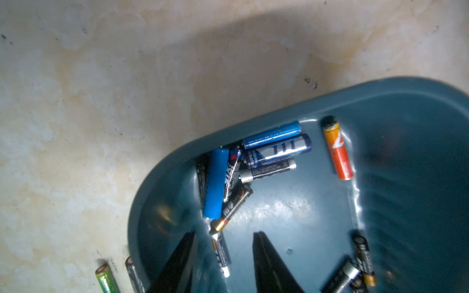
fingertip-to-dark battery at pixel 220,253 distance ... 6.1cm
up-down alignment to the box at pixel 405,177, tool frame ... up 3.0cm
the box at pixel 405,177 L/R of the fingertips ... right
forward gap from the gripper tips along the gripper's pointing direction to the box at pixel 405,177 ... 1.6cm
